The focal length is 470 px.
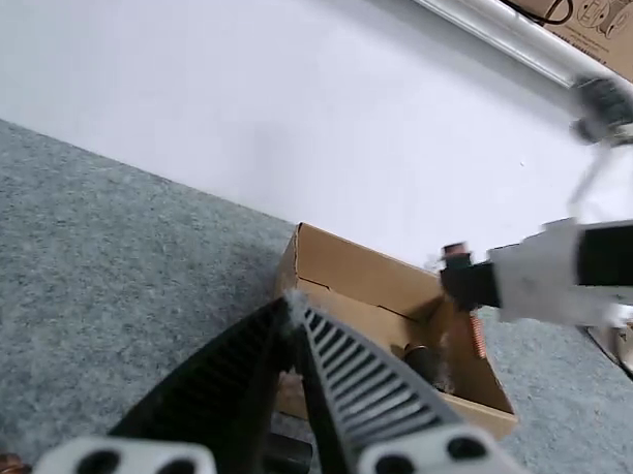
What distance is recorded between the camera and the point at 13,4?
1.232ft

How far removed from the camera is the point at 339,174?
0.49m

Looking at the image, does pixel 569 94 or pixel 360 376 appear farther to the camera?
pixel 569 94

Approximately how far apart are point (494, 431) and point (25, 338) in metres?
0.28

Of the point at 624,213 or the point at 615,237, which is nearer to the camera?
the point at 615,237

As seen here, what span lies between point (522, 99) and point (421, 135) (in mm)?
108

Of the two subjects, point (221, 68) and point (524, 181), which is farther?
point (524, 181)

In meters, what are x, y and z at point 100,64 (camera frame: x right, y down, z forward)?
(-0.186, -0.149, 0.406)

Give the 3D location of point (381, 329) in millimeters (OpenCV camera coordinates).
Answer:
(56, 81, 404)

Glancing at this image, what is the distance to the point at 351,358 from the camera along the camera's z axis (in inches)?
4.02

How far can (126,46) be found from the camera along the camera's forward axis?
0.40 m

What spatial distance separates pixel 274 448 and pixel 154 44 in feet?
1.11

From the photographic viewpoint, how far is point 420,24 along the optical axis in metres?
0.42

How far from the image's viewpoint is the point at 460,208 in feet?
1.74

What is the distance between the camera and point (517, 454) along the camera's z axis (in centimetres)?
34.8

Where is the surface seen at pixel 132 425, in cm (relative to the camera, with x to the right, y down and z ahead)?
(-3.2, 3.3, 8.2)

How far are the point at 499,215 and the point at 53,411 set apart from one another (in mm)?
478

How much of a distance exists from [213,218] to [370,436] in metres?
0.38

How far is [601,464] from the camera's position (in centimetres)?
38.2

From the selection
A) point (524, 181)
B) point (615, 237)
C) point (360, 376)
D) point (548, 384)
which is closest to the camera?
point (360, 376)

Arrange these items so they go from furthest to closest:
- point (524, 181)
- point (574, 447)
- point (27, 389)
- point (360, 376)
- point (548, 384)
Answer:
point (524, 181), point (548, 384), point (574, 447), point (27, 389), point (360, 376)

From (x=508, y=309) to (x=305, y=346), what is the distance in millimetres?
165

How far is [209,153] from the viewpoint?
45.7 centimetres
